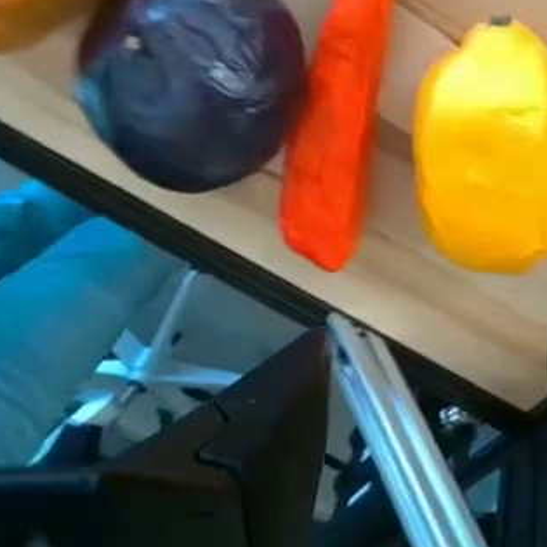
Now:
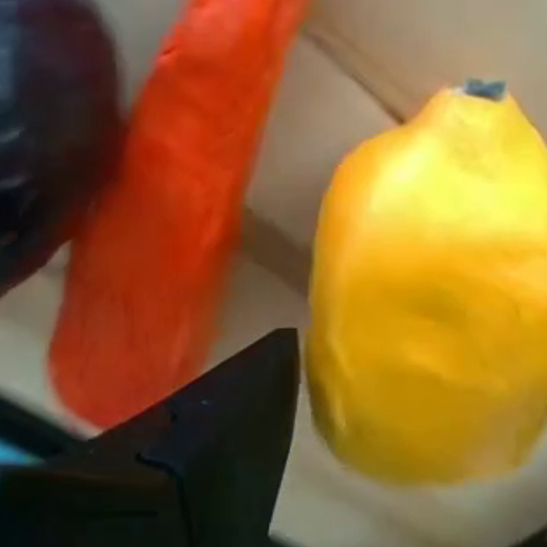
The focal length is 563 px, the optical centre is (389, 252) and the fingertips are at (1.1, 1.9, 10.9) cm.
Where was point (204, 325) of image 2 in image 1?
[361, 188]
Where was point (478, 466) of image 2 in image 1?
[521, 244]
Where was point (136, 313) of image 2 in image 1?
[323, 182]
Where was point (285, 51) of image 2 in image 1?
[389, 15]
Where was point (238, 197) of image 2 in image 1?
[372, 104]
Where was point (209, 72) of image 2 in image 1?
[349, 35]
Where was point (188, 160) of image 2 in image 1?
[342, 87]
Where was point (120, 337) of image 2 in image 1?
[316, 198]
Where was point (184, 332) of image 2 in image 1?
[351, 190]
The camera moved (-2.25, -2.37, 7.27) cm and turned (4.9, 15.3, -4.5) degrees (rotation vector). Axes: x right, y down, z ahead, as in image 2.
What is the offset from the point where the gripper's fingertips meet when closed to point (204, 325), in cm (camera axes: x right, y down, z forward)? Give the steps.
In image 1: (361, 188)
Lens distortion: small
With the camera's turn undone = (361, 188) rotated by (-4.9, -15.3, 4.5) degrees = (209, 227)
Disparity in y = 227 - 325 = -98 px
Pixels from centre = 227 - 252 = -25 px
Depth = (focal length · move down - pixels from centre · move ahead) / disparity = (563 · (-2.37) - (-25) · 7.27) / (-98) = (-1334.31 - (-181.75)) / (-98) = -1152.56 / (-98) = 11.8 cm
Right of the camera = (x - centre x) · depth / focal length = (204 - 389) · 11.8 / 563 = -3.9 cm
Down from the camera = (y - centre y) · depth / focal length = (325 - 252) · 11.8 / 563 = 1.5 cm
From the fingertips = (right, down, depth) - fingertips = (-3.9, 1.5, 11.8) - (1.1, 1.9, 10.9) = (-5.0, -0.4, 0.9) cm
Between the fingers? maybe
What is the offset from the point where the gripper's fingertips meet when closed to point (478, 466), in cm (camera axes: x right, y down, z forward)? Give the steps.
In image 1: (521, 244)
Lens distortion: small
With the camera's turn undone = (521, 244) rotated by (-4.9, -15.3, 4.5) degrees = (367, 296)
Disparity in y = 296 - 466 = -170 px
Pixels from centre = 296 - 252 = 44 px
Depth = (focal length · move down - pixels from centre · move ahead) / disparity = (563 · (-2.37) - 44 · 7.27) / (-170) = (-1334.31 - 319.88) / (-170) = -1654.19 / (-170) = 9.7 cm
Right of the camera = (x - centre x) · depth / focal length = (478 - 389) · 9.7 / 563 = 1.5 cm
Down from the camera = (y - centre y) · depth / focal length = (466 - 252) · 9.7 / 563 = 3.7 cm
From the fingertips = (right, down, depth) - fingertips = (1.5, 3.7, 9.7) - (1.1, 1.9, 10.9) = (0.4, 1.8, -1.2) cm
Between the fingers? maybe
